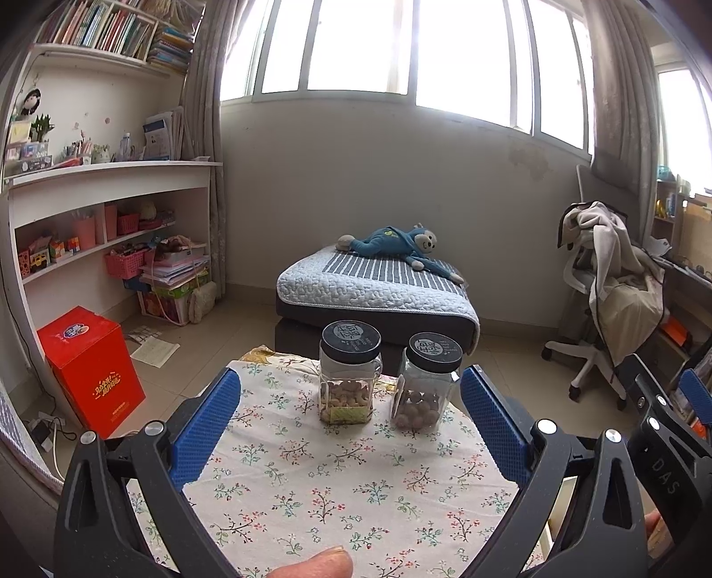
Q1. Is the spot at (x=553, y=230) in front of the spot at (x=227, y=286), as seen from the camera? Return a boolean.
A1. true

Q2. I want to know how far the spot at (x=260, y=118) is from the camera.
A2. 1077 millimetres

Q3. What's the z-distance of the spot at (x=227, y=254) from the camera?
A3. 1357 millimetres

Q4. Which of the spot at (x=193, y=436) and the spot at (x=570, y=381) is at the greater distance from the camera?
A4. the spot at (x=570, y=381)

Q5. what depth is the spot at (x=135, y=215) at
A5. 904 millimetres

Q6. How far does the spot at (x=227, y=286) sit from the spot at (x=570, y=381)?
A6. 1833 millimetres

